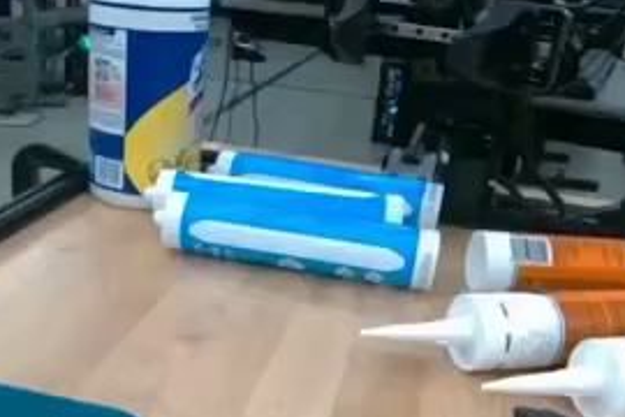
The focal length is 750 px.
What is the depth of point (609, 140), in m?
1.021
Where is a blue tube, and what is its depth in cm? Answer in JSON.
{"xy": [343, 249], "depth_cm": 56.7}
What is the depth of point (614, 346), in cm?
42.0
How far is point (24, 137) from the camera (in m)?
4.091
